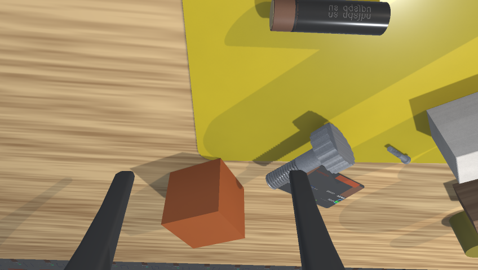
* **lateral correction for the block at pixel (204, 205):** Left by 0.017 m
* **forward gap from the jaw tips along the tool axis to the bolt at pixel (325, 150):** 0.078 m
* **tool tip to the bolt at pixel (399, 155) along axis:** 0.103 m
